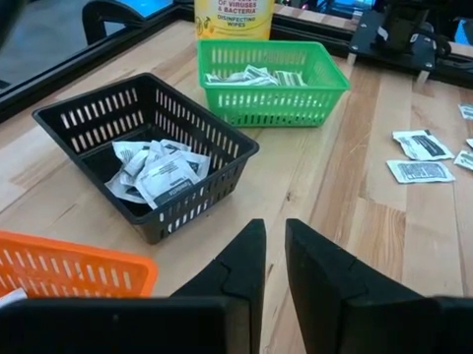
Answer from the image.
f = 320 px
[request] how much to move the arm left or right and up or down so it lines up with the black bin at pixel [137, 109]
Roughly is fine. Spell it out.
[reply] twelve centimetres to the left, one centimetre up
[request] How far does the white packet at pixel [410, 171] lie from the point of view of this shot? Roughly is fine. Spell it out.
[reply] thirty-three centimetres
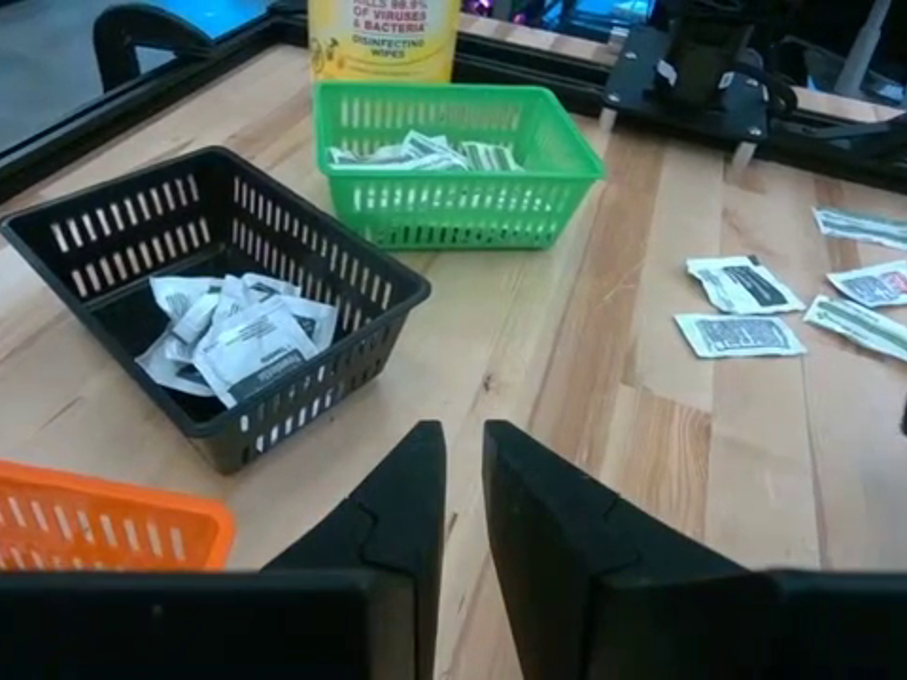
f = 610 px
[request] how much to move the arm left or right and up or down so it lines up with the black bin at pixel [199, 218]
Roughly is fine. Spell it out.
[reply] twelve centimetres to the left, one centimetre up
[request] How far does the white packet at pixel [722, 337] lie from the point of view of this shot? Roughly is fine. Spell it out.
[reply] thirty-two centimetres
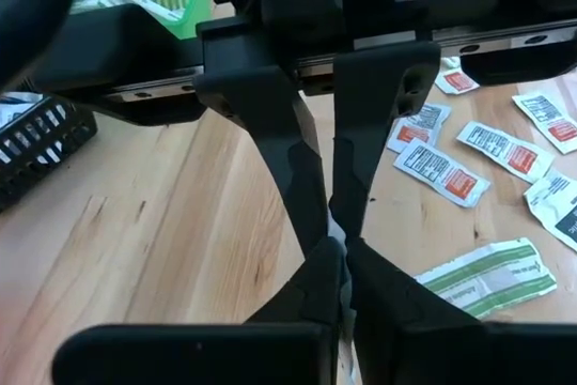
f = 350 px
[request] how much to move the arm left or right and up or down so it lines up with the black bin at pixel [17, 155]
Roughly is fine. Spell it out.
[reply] nineteen centimetres to the left, one centimetre up
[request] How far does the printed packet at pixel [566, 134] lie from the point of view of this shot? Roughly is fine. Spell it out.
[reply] twenty-seven centimetres
